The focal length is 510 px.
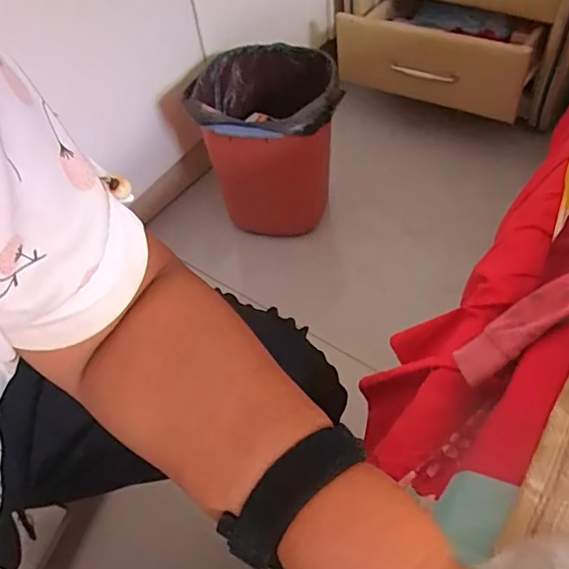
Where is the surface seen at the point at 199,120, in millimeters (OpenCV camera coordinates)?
(-135, -262, 819)

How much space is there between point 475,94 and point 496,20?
156 mm

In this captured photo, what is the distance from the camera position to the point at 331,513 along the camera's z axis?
19.7cm

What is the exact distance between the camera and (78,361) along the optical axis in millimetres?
271

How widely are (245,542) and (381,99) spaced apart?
1.191 m

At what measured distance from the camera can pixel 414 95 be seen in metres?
1.164

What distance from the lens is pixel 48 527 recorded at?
0.698 m

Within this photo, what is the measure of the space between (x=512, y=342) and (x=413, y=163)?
43.54 inches

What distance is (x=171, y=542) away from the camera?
2.268 feet

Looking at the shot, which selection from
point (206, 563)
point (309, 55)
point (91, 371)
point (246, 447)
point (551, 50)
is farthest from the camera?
point (551, 50)

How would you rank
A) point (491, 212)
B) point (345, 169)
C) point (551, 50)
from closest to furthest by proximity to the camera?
point (551, 50) < point (491, 212) < point (345, 169)

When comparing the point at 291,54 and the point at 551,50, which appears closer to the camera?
the point at 291,54

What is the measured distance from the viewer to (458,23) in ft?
3.897

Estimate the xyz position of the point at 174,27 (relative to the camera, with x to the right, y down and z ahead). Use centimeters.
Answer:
(-18.6, -43.4, 86.5)

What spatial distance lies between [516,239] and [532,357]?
0.825ft

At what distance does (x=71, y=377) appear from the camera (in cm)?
28.5

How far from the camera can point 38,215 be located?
0.220 meters

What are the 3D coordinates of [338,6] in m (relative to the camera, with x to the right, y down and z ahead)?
(0.115, -0.592, 1.092)

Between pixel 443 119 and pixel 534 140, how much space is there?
200 mm

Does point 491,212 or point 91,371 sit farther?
point 491,212

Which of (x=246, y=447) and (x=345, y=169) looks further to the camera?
(x=345, y=169)

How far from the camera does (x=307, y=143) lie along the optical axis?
80.8 centimetres

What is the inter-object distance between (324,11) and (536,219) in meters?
0.812
